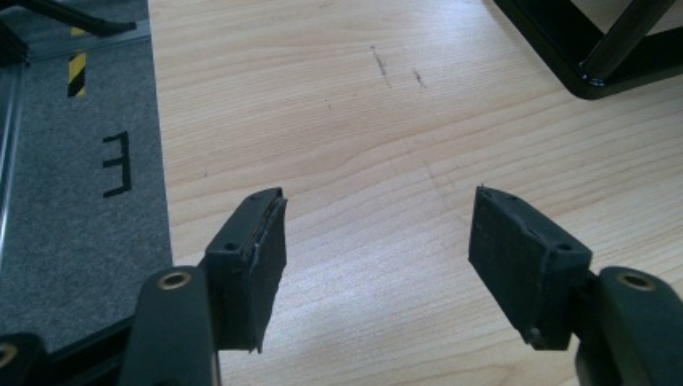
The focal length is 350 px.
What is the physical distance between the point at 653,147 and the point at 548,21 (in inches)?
4.14

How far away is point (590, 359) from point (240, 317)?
0.221ft

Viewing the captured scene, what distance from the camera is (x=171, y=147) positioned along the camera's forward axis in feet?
0.694

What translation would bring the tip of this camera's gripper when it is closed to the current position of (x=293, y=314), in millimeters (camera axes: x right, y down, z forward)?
(-32, 51, 53)

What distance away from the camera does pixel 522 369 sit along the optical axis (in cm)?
15.4

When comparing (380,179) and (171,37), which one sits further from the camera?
(171,37)

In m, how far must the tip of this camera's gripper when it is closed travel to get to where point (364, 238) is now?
0.071

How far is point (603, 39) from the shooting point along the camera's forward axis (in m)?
0.200

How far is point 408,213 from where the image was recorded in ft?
0.620

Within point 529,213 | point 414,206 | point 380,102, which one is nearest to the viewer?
point 529,213

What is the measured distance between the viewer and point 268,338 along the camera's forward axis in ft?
0.533

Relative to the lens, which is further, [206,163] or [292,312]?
[206,163]

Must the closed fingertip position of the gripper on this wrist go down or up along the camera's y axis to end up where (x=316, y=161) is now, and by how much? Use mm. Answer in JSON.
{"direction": "up", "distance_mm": 26}

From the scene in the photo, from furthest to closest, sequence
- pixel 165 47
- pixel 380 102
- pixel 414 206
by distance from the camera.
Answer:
1. pixel 165 47
2. pixel 380 102
3. pixel 414 206

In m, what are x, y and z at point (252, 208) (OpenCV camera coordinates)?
(-0.023, 0.004, 0.089)

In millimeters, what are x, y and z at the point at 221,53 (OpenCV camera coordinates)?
(-85, -99, 247)

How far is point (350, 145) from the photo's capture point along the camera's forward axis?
20.9 centimetres

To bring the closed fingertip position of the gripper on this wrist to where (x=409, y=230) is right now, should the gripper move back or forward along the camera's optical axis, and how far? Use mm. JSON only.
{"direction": "forward", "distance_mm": 71}

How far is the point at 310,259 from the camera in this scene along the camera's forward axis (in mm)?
179

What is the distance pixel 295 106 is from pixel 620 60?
7.64 inches

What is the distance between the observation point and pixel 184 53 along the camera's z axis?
0.812 feet

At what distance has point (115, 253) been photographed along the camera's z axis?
0.794 m

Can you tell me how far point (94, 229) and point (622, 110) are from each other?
0.983 meters

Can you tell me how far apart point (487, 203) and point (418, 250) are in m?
0.090

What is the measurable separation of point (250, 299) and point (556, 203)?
0.181 m

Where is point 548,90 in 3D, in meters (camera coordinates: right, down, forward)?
(0.134, -0.067, 0.225)

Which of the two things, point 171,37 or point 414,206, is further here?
point 171,37
